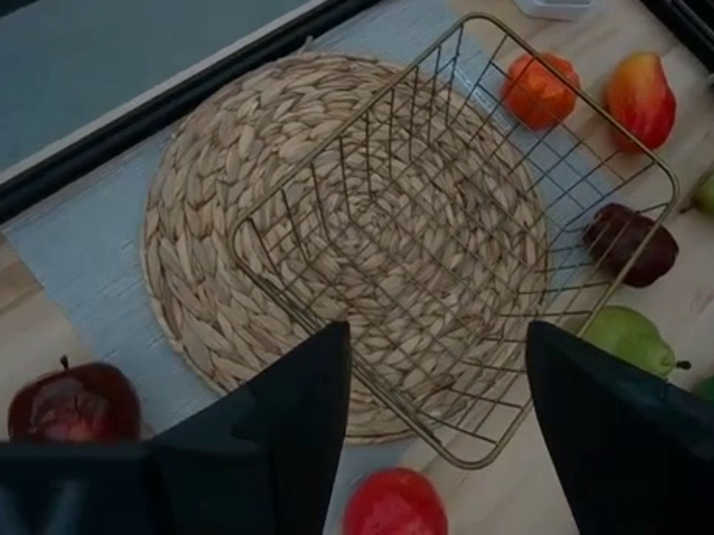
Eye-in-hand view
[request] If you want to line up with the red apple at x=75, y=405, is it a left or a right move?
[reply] Left
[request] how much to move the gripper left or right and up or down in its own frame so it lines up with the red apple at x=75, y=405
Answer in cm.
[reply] 22.4 cm to the left, 14.7 cm down
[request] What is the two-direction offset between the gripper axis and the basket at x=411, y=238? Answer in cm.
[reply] 0.1 cm to the right, 8.8 cm down
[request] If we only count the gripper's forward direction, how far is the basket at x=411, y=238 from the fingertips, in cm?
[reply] 35.6 cm
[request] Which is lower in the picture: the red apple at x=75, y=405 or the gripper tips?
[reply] The red apple at x=75, y=405
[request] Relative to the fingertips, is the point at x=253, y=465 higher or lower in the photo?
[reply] Lower
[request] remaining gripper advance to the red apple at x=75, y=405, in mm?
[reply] 179 mm
